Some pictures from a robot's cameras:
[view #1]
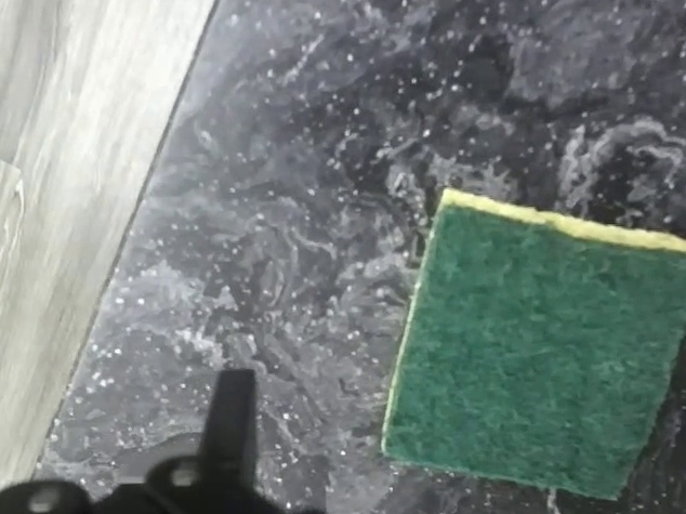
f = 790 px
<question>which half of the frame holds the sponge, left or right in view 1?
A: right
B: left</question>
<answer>A</answer>
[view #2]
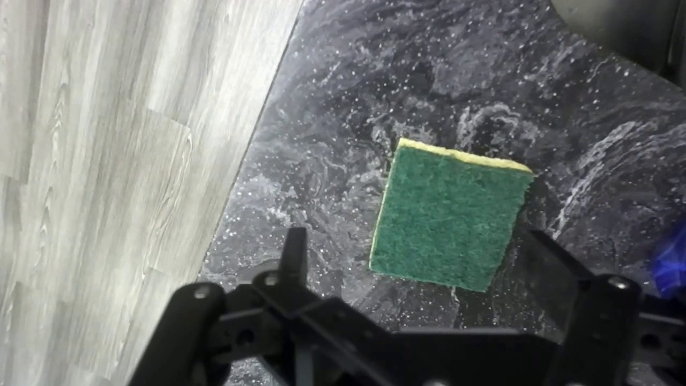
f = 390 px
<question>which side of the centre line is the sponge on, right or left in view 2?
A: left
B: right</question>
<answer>B</answer>
